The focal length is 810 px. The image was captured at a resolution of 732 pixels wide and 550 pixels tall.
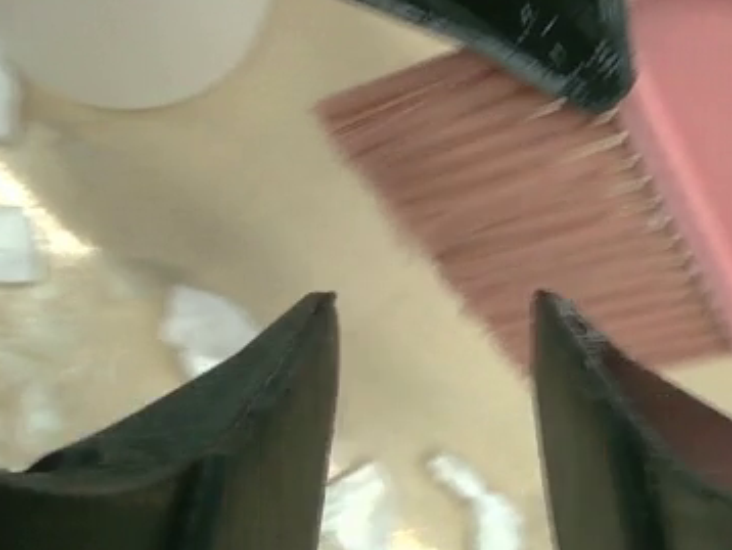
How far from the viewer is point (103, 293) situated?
42.5cm

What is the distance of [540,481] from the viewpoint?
0.452m

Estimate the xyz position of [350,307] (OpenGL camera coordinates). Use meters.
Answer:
(-0.008, -0.018, -0.451)

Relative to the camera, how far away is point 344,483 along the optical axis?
422mm

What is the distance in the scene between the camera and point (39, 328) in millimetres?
415

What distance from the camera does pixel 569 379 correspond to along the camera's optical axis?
0.128m

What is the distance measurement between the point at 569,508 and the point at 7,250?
35.5 cm

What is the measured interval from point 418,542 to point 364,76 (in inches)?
10.54

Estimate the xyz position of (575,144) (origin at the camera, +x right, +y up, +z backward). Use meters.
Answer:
(0.046, 0.028, -0.171)

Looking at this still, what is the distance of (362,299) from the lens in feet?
1.489

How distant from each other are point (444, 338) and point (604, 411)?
1.171 ft

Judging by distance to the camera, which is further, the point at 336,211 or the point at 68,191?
the point at 336,211

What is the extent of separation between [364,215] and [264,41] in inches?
4.74

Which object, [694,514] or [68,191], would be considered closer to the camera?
[694,514]

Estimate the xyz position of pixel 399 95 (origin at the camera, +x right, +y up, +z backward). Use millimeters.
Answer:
(8, 40, -176)

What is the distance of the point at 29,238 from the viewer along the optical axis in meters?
0.419

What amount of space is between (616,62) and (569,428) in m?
0.067

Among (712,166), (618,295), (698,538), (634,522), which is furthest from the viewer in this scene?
(618,295)

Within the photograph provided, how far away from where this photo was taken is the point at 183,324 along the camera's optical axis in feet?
1.408

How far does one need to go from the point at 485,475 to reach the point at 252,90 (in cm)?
25.4

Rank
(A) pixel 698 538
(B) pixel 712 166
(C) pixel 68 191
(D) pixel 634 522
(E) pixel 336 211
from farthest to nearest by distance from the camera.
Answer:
(E) pixel 336 211, (C) pixel 68 191, (B) pixel 712 166, (D) pixel 634 522, (A) pixel 698 538

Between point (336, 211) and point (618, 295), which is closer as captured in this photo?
point (618, 295)

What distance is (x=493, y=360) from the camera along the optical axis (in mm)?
463
